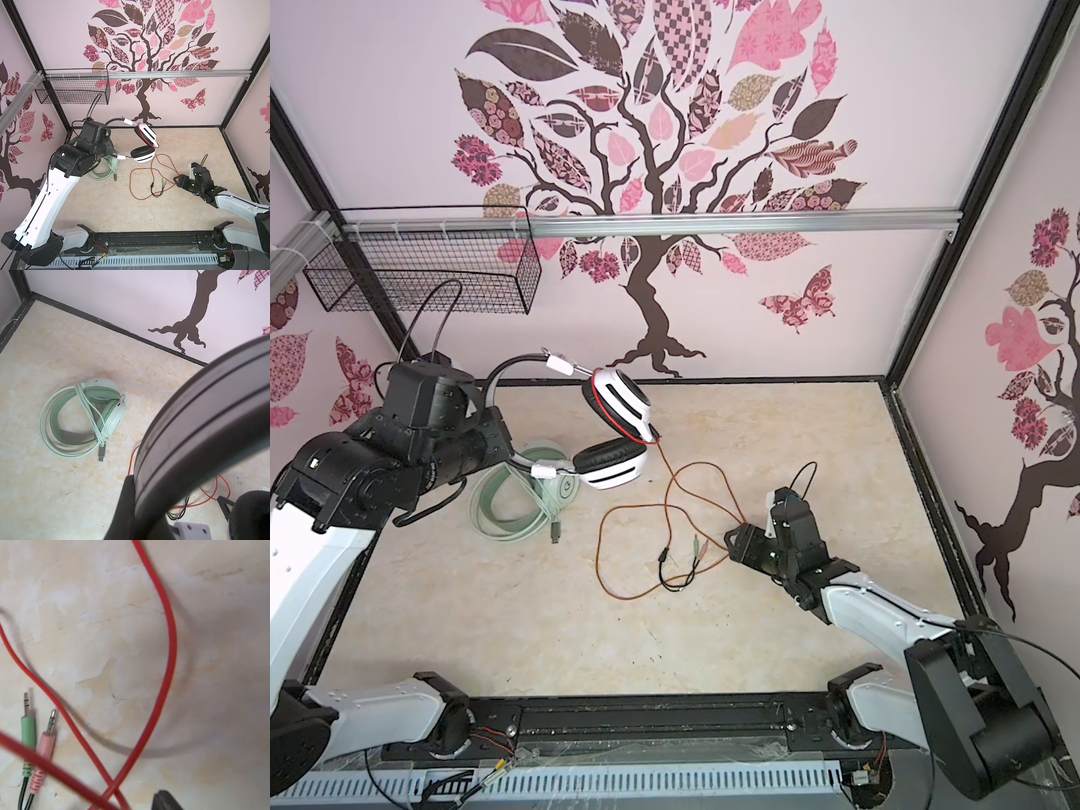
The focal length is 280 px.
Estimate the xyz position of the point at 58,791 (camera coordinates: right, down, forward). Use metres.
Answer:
(-0.047, 0.064, 0.167)

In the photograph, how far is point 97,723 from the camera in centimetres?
15.6

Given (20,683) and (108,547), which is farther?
(20,683)

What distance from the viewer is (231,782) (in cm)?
12.9

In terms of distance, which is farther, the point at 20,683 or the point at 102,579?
the point at 20,683

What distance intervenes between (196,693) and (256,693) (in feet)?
0.07

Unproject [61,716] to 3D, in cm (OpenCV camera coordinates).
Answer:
(-4.5, 2.3, 16.7)

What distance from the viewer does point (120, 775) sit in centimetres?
14.7

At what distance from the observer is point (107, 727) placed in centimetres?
15.4

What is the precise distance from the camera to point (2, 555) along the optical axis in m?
0.20

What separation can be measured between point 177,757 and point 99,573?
10.0 centimetres

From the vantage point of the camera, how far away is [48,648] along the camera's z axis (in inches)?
6.83

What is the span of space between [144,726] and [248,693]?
4.7 centimetres

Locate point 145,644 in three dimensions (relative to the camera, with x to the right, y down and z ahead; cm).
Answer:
(0.4, -1.5, 14.5)

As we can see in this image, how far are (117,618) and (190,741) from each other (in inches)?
2.63

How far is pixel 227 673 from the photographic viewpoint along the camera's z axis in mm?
130

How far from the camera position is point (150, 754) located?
0.14 meters

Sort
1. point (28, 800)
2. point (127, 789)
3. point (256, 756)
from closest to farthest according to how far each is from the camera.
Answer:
1. point (256, 756)
2. point (127, 789)
3. point (28, 800)

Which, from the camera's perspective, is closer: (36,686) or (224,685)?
(224,685)

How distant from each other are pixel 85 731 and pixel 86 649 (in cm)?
4.4

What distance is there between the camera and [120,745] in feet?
0.49

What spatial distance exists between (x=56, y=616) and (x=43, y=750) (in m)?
0.08

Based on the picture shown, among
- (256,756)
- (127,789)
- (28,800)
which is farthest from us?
(28,800)
